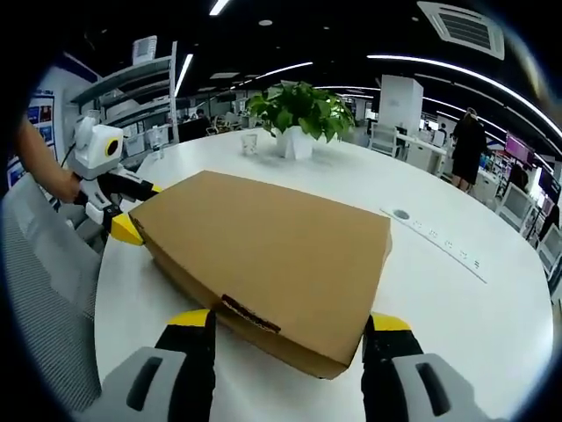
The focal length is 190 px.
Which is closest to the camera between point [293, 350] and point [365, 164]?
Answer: Point [293, 350]
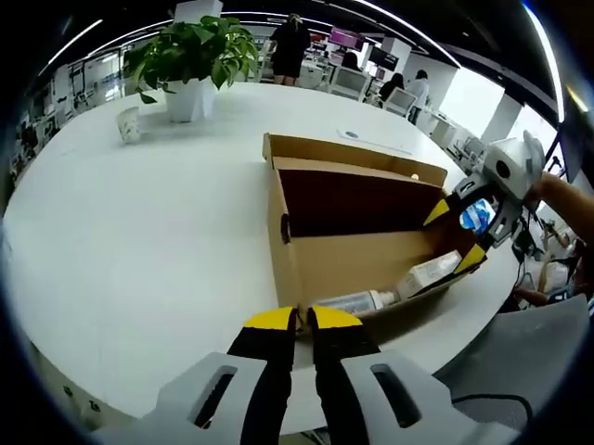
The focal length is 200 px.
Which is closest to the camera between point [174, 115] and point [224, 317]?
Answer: Point [224, 317]
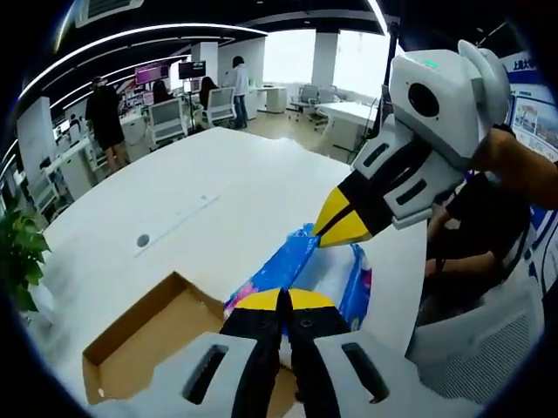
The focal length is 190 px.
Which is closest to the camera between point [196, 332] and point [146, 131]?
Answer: Point [196, 332]
